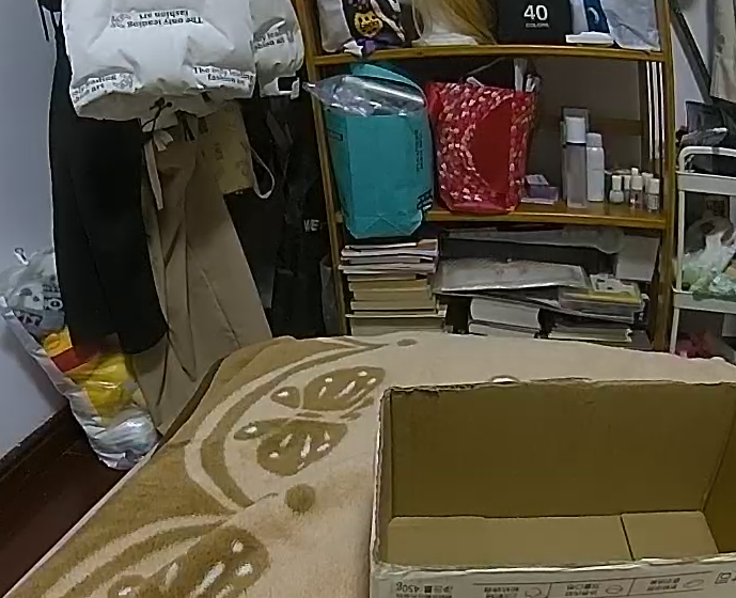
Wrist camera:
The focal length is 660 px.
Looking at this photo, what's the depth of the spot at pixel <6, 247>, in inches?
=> 47.5
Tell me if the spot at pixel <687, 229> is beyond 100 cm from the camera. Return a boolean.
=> True
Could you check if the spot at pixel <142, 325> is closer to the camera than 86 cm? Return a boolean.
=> False
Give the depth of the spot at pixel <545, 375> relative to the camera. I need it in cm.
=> 65.7
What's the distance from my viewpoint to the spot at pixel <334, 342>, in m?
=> 0.794
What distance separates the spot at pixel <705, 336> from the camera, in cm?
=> 138.4
